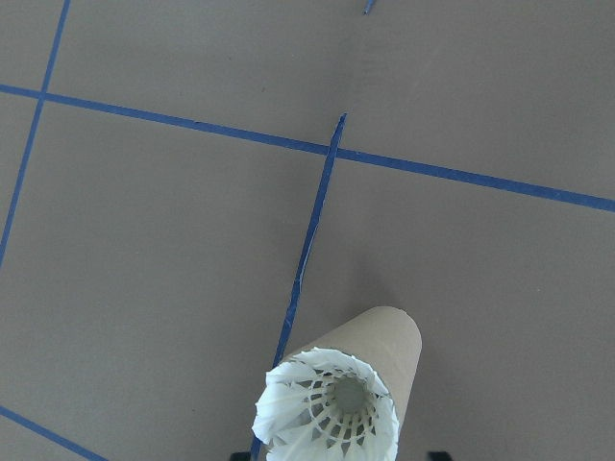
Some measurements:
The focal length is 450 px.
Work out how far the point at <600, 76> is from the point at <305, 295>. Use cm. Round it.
33 centimetres
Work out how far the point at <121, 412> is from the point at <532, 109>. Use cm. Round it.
52 centimetres
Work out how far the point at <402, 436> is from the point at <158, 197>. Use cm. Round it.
35 centimetres
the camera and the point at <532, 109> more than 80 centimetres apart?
no
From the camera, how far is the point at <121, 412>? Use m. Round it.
0.50 metres
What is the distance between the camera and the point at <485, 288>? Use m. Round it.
0.40 metres
